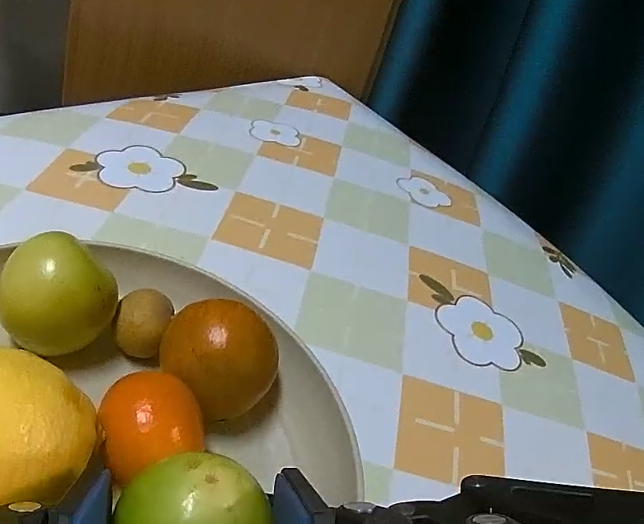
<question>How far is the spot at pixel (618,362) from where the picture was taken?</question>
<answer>Somewhere near 35.6cm.</answer>
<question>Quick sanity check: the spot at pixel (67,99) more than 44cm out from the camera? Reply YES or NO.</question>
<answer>YES</answer>
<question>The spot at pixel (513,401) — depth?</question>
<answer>29.4cm, roughly.</answer>
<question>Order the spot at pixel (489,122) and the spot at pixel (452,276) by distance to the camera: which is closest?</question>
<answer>That's the spot at pixel (452,276).</answer>
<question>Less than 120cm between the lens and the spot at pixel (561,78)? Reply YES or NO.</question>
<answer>YES</answer>
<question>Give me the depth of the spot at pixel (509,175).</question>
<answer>The camera is 56.3cm from the spot at pixel (509,175).</answer>
